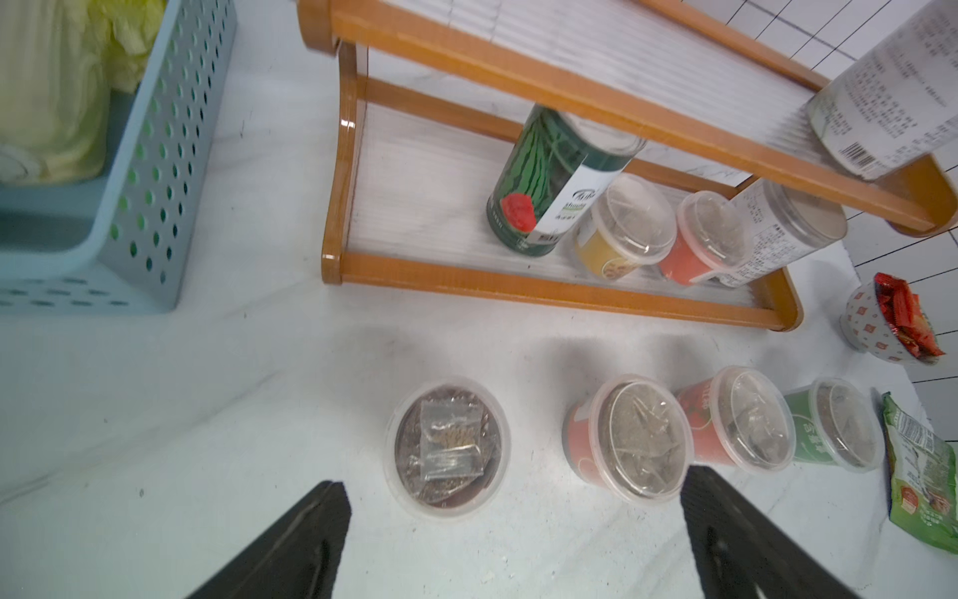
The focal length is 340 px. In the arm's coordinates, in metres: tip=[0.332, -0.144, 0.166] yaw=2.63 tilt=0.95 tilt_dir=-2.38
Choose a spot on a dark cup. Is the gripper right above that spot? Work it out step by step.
Dark cup: at (447, 447)
Spot straight below the gripper: (425, 477)
Error right in the image ≈ 0.011 m
Error up in the image ≈ 0.013 m
Image right, in the arm's axes = (cos(yaw), sin(yaw)) = (cos(2.63), sin(2.63)) = (-0.872, 0.490)
Image up, in the arm's axes = (-sin(yaw), cos(yaw)) = (-0.490, -0.872)
Move = error right × image right + error up × image up = 0.011 × (-0.872, 0.490) + 0.013 × (-0.490, -0.872) = (-0.016, -0.006) m
Goal = tip + move = (0.332, -0.144) + (-0.016, -0.006) = (0.316, -0.150) m
Distance to move = √((-0.016)² + (-0.006)²) = 0.017 m
Lined up (within 0.02 m)? 0.017 < 0.02, so yes
